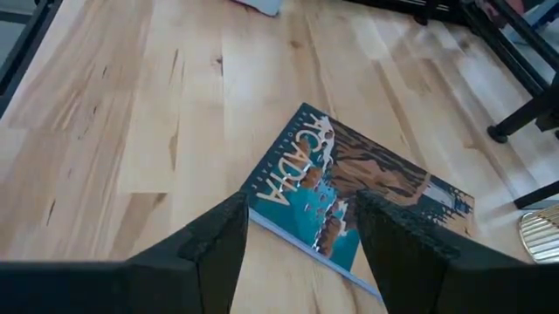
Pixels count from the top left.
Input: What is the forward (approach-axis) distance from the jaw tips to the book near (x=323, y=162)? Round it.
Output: 7 in
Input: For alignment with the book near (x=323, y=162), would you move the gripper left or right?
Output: right
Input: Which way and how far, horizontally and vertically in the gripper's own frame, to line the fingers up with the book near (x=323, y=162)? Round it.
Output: 1 in right, then 2 in down
